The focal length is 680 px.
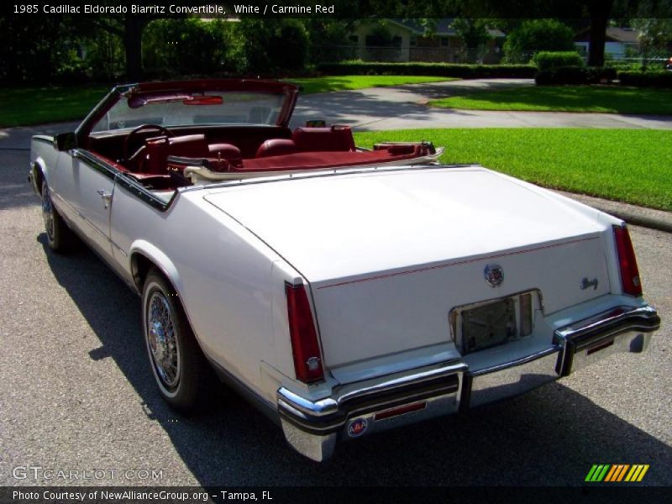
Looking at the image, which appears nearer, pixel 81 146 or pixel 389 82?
pixel 81 146

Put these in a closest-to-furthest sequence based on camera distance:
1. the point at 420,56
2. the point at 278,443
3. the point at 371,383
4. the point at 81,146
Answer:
1. the point at 371,383
2. the point at 278,443
3. the point at 81,146
4. the point at 420,56

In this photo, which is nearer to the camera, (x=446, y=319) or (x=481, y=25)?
(x=446, y=319)

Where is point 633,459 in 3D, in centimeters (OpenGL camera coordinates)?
(135, -94, -309)

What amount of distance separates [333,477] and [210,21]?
30184 millimetres

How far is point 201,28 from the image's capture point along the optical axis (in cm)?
2914

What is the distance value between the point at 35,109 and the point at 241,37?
1536 cm

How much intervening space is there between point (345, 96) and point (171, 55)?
35.7 feet

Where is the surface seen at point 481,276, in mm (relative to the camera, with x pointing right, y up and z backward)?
(600, -102, -2801)

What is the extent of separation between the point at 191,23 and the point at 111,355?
2752 cm

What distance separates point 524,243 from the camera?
2.95 metres

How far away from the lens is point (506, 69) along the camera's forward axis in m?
38.9

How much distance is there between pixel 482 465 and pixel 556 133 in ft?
35.8

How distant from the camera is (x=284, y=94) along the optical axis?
17.2 ft

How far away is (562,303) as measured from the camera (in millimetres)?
3037

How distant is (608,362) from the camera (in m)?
4.05

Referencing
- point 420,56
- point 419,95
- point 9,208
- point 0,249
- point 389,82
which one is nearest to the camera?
point 0,249

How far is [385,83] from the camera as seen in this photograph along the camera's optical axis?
2783 cm

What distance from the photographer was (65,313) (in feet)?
15.4

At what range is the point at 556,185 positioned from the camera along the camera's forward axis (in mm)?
7922

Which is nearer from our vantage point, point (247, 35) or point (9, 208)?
point (9, 208)

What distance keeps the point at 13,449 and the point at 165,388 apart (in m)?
0.74

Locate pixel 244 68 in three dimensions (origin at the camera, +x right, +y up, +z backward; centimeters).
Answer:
(-414, 826, -3064)
